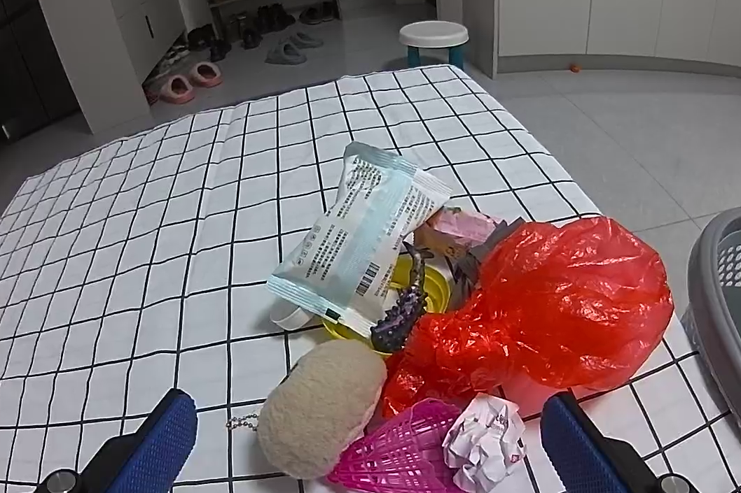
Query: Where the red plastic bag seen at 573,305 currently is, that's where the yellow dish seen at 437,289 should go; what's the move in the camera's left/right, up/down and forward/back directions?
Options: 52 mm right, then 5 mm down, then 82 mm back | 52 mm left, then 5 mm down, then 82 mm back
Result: 52 mm right, then 5 mm down, then 82 mm back
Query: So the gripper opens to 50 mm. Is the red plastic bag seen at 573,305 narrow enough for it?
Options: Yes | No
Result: No
